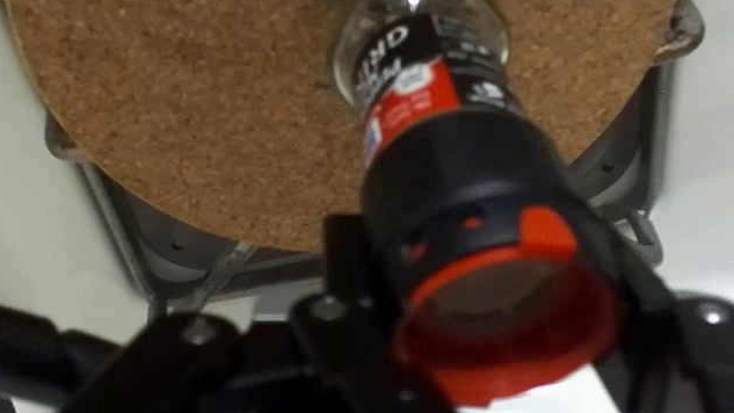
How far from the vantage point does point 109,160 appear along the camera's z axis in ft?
0.840

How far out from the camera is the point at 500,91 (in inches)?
6.48

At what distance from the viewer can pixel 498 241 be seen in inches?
5.23

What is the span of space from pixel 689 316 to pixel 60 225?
0.259 meters

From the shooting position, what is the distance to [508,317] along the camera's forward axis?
14.6 centimetres

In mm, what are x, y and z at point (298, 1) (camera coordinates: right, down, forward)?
(-19, -56, 229)

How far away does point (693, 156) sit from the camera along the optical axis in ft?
1.134

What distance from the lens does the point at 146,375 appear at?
0.355 ft

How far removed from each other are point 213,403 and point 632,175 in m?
0.272

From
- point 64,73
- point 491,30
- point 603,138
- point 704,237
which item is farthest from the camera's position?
point 704,237

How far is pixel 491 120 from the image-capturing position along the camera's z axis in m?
0.154

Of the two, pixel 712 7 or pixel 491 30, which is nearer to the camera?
pixel 491 30

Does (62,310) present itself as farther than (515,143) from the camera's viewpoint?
Yes

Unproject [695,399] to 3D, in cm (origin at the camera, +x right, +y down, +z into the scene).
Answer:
(3.9, 2.3, 10.4)

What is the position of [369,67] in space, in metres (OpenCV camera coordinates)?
(0.000, -0.029, 0.180)

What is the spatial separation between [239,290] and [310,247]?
0.079 m

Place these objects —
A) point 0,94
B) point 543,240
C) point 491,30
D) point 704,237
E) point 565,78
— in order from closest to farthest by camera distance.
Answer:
point 543,240
point 491,30
point 565,78
point 0,94
point 704,237

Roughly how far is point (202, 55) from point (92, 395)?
148 mm

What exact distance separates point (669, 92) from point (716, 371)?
23.4cm

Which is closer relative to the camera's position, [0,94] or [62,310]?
[0,94]

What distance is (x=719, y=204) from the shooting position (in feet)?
1.197

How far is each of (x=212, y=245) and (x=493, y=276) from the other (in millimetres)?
221

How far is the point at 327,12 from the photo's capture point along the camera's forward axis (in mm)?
215
